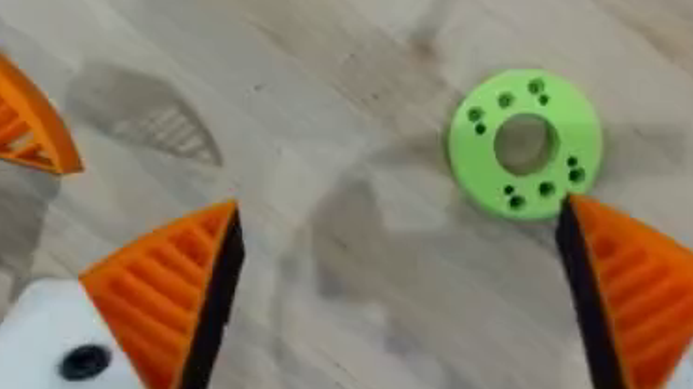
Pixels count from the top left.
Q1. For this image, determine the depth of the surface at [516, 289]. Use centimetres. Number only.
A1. 41.9

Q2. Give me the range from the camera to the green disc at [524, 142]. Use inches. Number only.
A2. 16.2

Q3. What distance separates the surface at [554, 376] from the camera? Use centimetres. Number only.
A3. 42.1

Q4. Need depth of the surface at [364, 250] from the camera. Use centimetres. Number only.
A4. 42.8

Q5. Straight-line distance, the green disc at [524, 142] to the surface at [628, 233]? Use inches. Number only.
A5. 10.0

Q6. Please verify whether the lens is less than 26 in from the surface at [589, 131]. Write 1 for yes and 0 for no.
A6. 1

